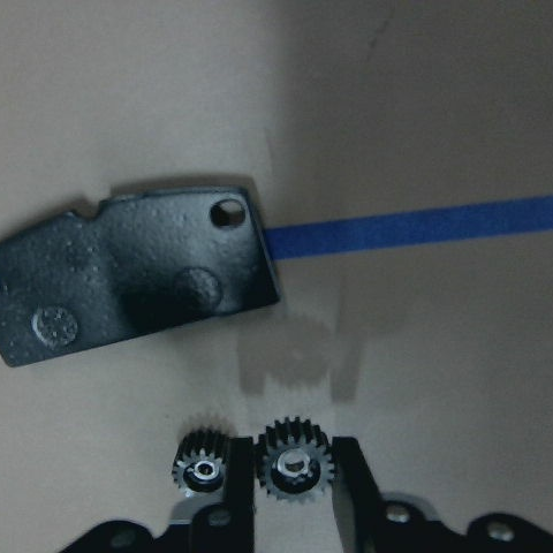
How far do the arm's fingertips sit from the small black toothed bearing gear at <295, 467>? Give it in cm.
0.8

